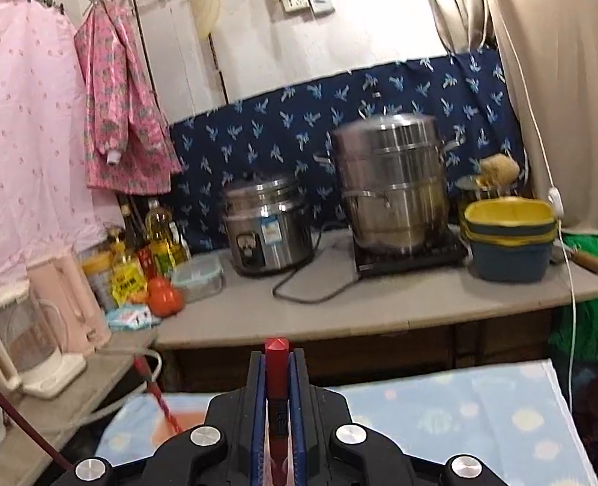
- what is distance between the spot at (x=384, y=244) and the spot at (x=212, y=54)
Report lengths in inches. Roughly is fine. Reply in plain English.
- They're about 37 inches apart.
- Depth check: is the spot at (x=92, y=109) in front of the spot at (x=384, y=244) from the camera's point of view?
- no
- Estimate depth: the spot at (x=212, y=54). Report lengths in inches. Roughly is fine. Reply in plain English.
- About 49 inches.
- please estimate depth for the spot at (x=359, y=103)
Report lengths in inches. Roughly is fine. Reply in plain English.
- Close to 44 inches.
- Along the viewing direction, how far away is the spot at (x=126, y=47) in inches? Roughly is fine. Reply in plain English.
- I'd say 42 inches.
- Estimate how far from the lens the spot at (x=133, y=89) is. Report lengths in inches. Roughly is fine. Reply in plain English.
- Looks like 43 inches.
